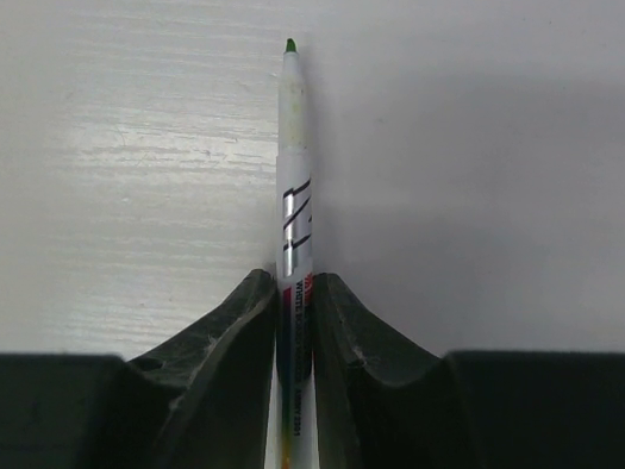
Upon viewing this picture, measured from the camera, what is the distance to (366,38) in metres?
0.14

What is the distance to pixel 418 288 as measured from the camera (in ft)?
0.51

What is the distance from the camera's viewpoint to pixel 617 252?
0.15 m

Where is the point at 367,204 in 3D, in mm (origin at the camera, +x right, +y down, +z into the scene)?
(18, -10, 151)

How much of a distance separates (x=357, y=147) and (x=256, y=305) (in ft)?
0.21

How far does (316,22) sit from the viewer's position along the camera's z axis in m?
0.14

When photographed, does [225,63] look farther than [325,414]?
Yes

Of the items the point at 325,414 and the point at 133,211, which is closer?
the point at 325,414

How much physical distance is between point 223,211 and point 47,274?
0.217 feet

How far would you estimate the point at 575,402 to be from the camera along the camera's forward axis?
0.106ft

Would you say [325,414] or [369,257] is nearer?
[325,414]

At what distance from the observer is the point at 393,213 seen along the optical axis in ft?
0.49

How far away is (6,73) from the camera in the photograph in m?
0.15

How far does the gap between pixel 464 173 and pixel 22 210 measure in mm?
147

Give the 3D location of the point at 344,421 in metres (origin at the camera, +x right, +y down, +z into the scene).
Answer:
(0.005, 0.026, 0.067)

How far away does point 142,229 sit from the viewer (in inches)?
6.08

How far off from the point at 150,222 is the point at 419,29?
0.10 meters

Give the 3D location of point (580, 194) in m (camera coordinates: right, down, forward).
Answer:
(0.084, -0.013, 0.148)

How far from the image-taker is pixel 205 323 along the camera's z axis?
3.80 inches

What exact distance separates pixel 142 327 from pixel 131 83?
3.22 inches

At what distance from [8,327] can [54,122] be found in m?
0.07
